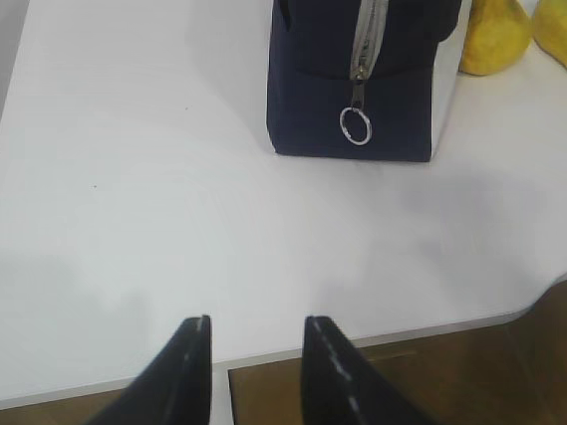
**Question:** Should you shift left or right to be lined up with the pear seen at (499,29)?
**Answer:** right

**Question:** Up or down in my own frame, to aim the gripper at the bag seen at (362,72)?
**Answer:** up

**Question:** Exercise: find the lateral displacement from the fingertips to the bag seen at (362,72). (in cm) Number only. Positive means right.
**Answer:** +7.7

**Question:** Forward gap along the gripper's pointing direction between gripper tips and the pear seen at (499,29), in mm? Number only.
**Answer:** 374

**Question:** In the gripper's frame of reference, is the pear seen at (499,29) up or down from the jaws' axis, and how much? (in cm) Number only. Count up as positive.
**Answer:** +7.9

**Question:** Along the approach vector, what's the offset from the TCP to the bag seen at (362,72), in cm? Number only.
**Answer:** 27.0

